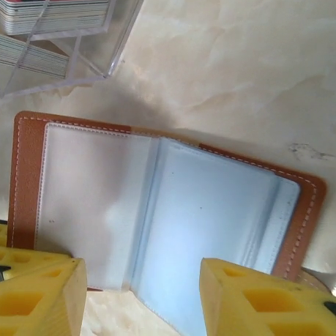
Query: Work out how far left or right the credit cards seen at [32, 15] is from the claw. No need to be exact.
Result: left: 5 centimetres
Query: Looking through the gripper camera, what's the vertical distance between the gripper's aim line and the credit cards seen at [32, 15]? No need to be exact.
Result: up: 8 centimetres
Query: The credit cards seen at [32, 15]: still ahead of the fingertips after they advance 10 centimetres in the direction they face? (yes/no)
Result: no
